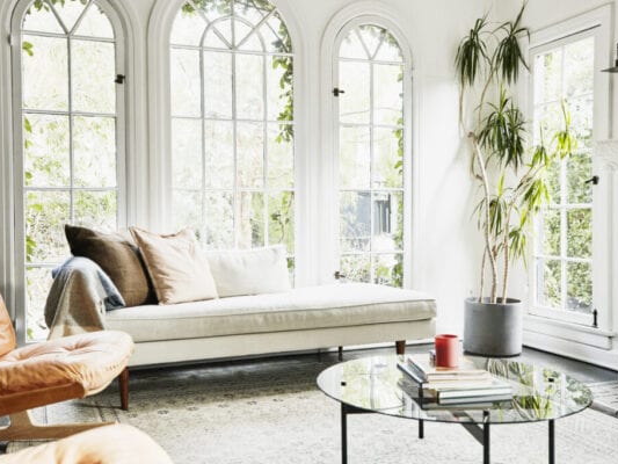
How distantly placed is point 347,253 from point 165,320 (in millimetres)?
1705

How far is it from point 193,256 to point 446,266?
2.04 meters

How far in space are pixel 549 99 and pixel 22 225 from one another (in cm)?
357

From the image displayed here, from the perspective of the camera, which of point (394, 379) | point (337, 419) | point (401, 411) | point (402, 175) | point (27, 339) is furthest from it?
point (402, 175)

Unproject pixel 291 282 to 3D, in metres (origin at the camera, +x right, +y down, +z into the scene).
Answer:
(-0.12, 0.35, 4.36)

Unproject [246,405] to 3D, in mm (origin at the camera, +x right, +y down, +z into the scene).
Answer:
(-315, 871, 3147)

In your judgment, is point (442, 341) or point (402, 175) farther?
point (402, 175)

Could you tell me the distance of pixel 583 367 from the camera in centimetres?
393

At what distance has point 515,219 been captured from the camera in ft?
15.2

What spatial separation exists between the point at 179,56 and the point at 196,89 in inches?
9.3

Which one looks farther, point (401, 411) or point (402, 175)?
point (402, 175)

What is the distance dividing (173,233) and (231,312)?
0.92 metres

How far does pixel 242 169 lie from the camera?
13.9 feet

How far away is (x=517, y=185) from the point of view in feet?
15.2

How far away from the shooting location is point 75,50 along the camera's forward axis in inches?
150

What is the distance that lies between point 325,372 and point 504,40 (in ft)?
10.7

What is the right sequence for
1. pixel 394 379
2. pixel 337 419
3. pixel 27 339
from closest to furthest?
pixel 394 379 < pixel 337 419 < pixel 27 339

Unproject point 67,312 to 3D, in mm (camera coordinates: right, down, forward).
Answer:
(-1125, 376, 2909)

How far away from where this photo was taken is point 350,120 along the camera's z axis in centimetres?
448

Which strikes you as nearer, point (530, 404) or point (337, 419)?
point (530, 404)

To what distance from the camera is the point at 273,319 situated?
338 cm

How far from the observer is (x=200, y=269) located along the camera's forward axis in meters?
3.61

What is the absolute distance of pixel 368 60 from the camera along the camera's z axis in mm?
4521
